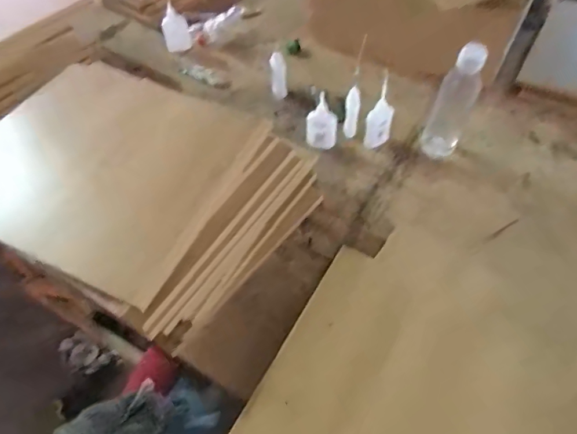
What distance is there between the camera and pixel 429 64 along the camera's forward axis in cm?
73.8

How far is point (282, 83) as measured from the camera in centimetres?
76.0

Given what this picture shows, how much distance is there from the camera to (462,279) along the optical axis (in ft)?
1.76

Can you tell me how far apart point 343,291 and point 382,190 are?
0.19 metres

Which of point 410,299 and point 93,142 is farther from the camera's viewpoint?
point 93,142

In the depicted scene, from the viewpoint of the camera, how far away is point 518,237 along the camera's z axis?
1.886 ft

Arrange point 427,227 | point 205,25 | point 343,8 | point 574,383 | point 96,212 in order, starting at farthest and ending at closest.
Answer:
point 205,25 → point 343,8 → point 96,212 → point 427,227 → point 574,383

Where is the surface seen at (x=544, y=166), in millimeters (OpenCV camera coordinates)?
(392, -77, 645)

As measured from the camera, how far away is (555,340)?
18.64 inches

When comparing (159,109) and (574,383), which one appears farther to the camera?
(159,109)

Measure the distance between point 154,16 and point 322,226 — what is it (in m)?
0.64

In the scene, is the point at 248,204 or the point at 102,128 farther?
the point at 102,128

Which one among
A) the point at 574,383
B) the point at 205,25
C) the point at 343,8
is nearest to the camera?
the point at 574,383

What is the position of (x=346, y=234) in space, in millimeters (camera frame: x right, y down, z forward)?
(81, 24, 591)

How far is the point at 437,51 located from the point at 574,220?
349mm

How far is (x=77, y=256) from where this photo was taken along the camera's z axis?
2.172 ft

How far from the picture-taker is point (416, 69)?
0.75m

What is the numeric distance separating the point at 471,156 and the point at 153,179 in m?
0.50

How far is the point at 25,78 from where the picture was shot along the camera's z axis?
776 mm

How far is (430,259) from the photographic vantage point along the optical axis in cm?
55.3

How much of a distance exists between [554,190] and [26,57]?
0.90 m

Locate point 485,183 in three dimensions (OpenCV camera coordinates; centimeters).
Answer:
(29.4, -5.0, 63.0)

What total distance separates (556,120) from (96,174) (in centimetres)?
74.0
